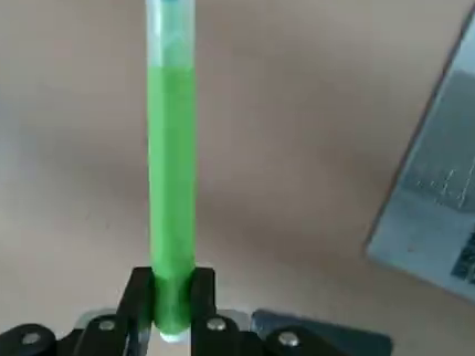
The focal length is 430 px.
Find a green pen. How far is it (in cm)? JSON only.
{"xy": [171, 134], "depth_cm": 13.1}
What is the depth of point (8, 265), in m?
0.54
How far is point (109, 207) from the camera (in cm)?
51.6
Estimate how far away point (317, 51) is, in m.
0.46
